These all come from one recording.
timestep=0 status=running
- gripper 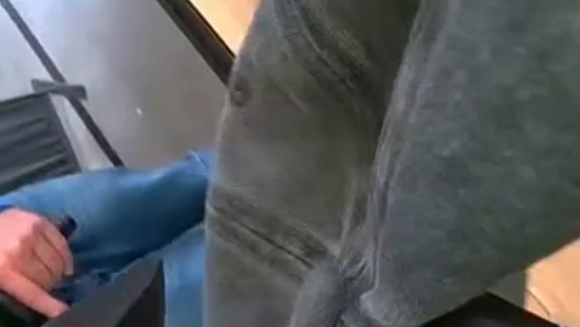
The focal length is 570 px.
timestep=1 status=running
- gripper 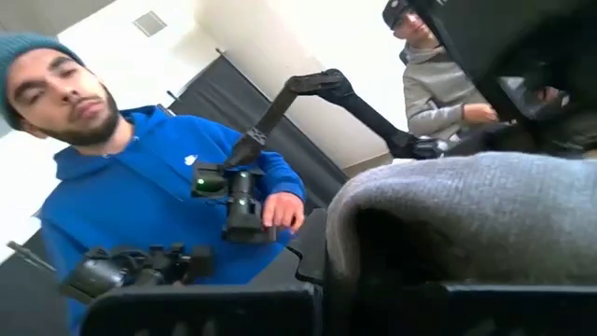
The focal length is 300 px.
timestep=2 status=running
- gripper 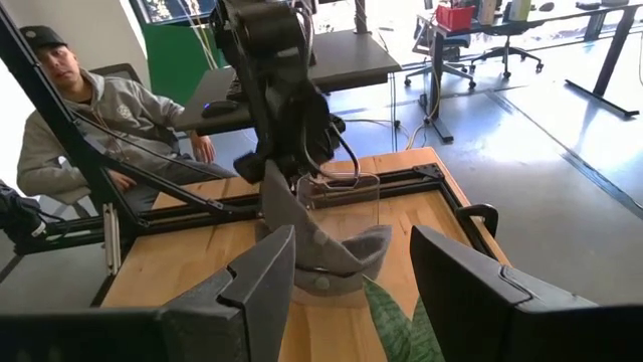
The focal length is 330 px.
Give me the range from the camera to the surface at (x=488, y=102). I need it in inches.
119.9 in.
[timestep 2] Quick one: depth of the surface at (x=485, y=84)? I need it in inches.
132.3 in.
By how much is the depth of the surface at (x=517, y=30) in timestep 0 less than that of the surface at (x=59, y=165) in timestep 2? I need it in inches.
49.6 in.
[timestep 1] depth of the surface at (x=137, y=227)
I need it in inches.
25.5 in.
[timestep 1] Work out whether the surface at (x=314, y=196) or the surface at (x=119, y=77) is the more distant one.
The surface at (x=119, y=77).
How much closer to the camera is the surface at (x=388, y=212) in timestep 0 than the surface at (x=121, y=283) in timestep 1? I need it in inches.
12.8 in.
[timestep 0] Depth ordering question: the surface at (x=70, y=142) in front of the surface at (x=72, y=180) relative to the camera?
No.
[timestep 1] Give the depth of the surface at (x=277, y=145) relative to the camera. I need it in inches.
86.9 in.
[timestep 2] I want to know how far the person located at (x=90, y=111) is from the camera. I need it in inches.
59.3 in.
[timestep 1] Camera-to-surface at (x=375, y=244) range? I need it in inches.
2.9 in.
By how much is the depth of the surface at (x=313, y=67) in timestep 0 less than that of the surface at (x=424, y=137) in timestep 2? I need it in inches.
101.5 in.
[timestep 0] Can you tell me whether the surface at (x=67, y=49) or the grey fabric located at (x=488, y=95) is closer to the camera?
The grey fabric located at (x=488, y=95).
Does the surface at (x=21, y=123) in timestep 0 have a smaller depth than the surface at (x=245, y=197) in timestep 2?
No.
